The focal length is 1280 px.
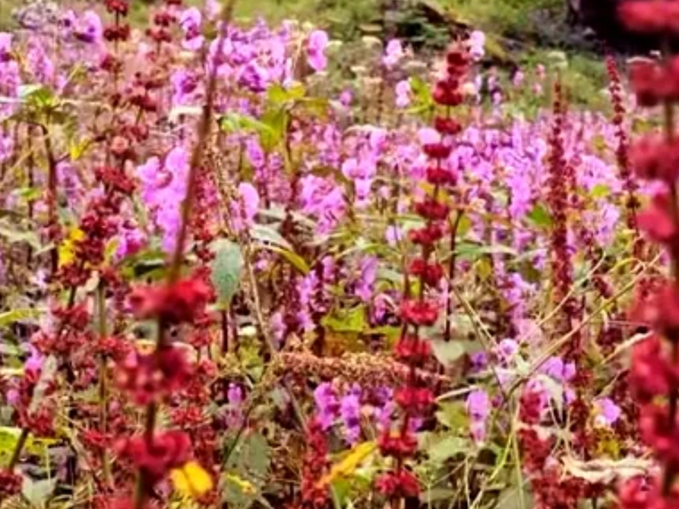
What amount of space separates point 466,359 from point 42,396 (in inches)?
60.3

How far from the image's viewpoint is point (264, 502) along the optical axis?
8.33 ft

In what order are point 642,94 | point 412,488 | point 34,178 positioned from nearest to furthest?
point 642,94, point 412,488, point 34,178

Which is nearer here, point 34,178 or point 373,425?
point 373,425

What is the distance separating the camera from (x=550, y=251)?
3058 mm

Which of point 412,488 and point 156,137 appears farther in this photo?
point 156,137

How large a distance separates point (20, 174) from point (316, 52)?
96 cm

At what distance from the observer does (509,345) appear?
8.58 feet

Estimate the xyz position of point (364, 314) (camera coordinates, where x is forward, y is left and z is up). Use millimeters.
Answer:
(3112, -59, -145)

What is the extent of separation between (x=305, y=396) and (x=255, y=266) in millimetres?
460

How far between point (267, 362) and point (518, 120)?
2927 millimetres

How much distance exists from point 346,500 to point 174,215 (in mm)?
841

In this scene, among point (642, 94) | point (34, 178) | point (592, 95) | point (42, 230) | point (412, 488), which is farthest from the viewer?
point (592, 95)

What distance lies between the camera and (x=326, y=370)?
2185 millimetres

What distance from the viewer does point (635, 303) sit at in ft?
8.85

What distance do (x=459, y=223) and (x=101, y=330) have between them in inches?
45.7

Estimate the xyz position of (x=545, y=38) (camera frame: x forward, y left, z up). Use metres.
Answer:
(23.51, -3.75, 3.94)

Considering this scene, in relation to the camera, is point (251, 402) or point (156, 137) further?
point (156, 137)

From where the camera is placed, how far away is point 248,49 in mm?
4213

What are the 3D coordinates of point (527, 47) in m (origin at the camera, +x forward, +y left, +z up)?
(22.55, -3.28, 3.63)

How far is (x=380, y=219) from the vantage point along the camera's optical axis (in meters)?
3.08

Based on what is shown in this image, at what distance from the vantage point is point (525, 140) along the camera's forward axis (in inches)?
198

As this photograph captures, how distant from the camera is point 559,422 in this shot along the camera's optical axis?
269 centimetres
